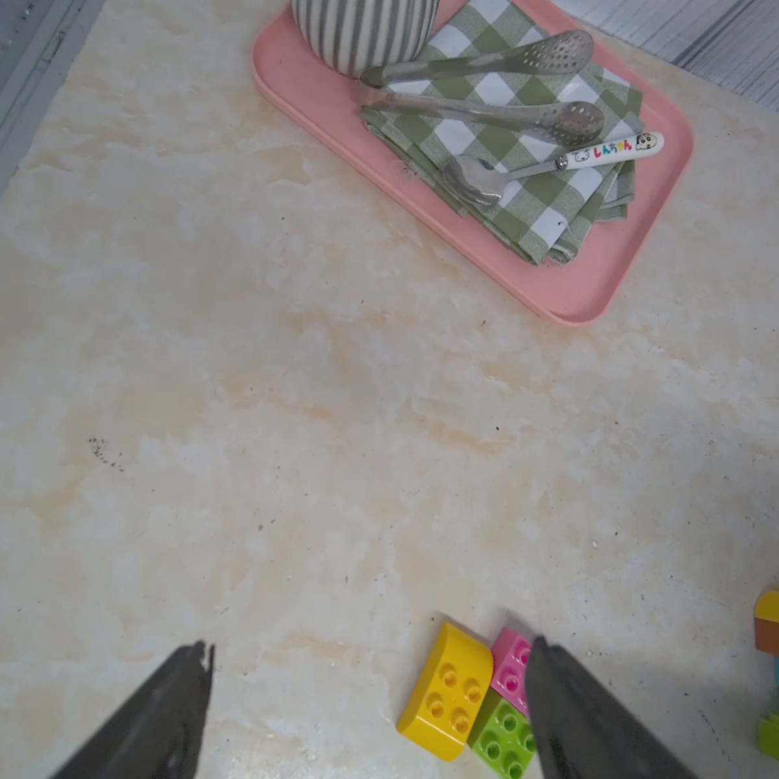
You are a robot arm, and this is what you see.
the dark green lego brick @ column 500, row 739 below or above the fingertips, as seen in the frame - Below
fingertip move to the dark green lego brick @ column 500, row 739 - Right by 79 millimeters, down by 172 millimeters, forward by 77 millimeters
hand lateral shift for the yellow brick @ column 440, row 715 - Right by 45 millimeters
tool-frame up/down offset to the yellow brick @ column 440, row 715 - Down by 159 millimeters
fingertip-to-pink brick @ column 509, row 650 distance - 198 millimeters
